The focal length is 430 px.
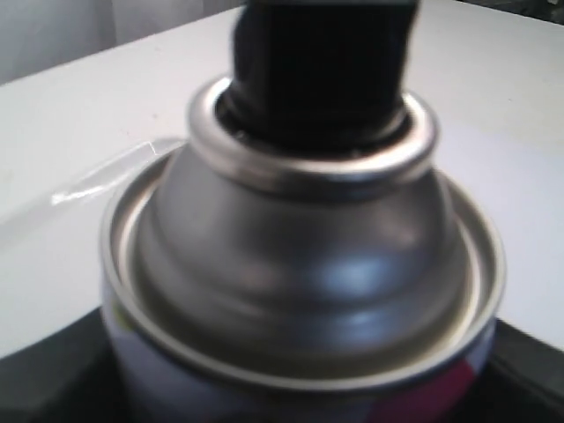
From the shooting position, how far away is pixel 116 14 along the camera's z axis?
607mm

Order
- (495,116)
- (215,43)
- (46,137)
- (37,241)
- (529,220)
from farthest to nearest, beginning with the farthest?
(215,43)
(495,116)
(46,137)
(529,220)
(37,241)

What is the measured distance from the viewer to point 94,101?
0.404 metres

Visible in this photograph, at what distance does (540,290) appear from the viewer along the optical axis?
0.842ft

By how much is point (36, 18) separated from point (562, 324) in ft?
2.003

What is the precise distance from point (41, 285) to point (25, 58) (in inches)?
16.08

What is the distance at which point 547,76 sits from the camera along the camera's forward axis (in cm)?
48.7

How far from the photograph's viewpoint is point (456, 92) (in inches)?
17.68

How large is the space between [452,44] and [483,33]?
66 mm

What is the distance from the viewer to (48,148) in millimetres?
344

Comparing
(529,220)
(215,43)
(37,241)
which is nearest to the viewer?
(37,241)

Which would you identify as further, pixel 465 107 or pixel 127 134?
pixel 465 107

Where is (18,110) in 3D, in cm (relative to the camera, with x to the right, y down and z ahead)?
(-23.0, -7.2, 38.6)

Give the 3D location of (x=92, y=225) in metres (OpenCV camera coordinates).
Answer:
(-0.121, 0.021, 0.280)

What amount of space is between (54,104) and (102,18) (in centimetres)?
26.4

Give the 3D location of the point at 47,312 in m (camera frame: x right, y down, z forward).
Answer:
(-0.122, 0.063, 0.230)

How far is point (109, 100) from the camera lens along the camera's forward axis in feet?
1.338

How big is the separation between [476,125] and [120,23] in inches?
19.24

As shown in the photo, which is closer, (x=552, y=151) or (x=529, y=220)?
(x=529, y=220)

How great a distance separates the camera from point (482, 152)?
366 millimetres

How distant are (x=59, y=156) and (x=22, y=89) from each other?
0.426 ft

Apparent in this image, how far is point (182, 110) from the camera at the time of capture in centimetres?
40.0
